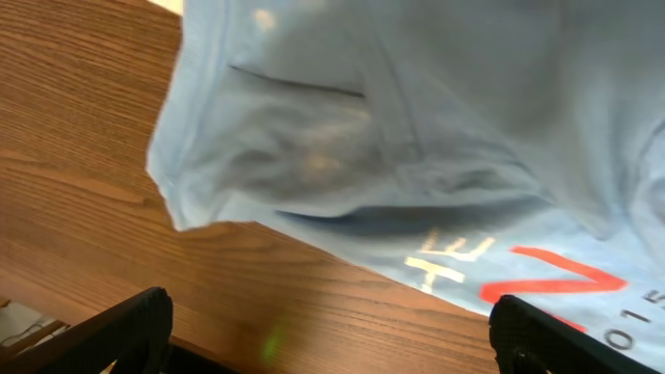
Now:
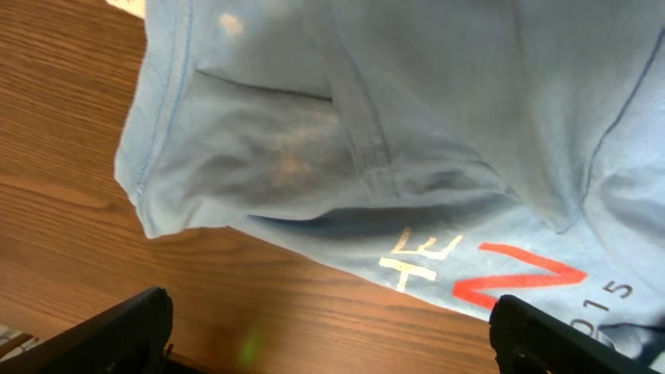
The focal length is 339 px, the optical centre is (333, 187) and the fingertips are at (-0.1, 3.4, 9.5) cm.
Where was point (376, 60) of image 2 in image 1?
[411, 56]
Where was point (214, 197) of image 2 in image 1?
[242, 192]
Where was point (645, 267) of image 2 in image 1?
out of view
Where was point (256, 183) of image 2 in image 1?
[284, 178]
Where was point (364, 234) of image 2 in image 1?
[391, 233]
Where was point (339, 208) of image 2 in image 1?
[366, 205]
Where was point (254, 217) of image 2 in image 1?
[280, 213]
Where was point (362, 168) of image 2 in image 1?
[391, 166]
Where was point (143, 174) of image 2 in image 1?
[175, 167]
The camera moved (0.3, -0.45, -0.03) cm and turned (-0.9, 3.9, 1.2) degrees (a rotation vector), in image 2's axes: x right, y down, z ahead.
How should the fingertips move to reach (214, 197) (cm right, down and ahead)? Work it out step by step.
Same point in image 1: (242, 192)
Lens distortion: small
With the camera's turn undone = (242, 192) rotated by (0.9, -3.9, -1.2) degrees = (217, 189)
Shift in y = 189 - 197 = -8 px, too small to triangulate
Estimated depth ~ 17.8 cm
Right of the camera = (x - centre x) * depth / focal length = (214 - 333) * 17.8 / 339 = -6.2 cm
Down from the camera = (y - centre y) * depth / focal length = (197 - 187) * 17.8 / 339 = 0.5 cm
From the fingertips = (right, down, depth) - fingertips = (-6.2, 0.5, 17.8) - (-0.1, 3.4, 9.5) = (-6.1, -2.9, 8.3) cm
Would closing now pinch that exact spot? no
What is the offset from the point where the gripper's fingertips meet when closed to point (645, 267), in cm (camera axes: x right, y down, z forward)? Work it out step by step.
Same point in image 1: out of view, so can't triangulate
Estimated depth ~ 14.8 cm
Right of the camera ~ 13.8 cm
Down from the camera ~ 3.5 cm
From the fingertips = (right, down, depth) - fingertips = (13.8, 3.5, 14.8) - (-0.1, 3.4, 9.5) = (13.9, 0.1, 5.3) cm
Would closing now pinch that exact spot? no
